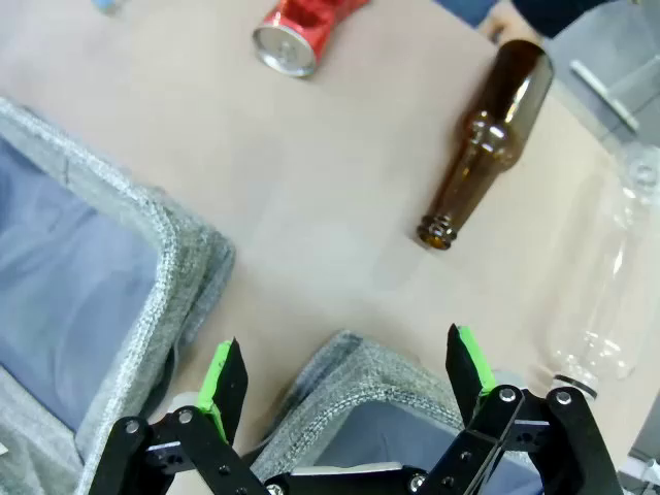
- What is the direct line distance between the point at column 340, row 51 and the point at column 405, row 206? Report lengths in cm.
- 13.0 cm.
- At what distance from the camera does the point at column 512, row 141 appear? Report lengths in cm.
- 24.4 cm.
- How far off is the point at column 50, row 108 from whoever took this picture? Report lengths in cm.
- 21.8 cm.
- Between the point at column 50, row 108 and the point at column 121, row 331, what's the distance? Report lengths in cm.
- 18.9 cm.
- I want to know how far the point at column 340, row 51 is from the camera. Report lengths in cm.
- 25.6 cm.
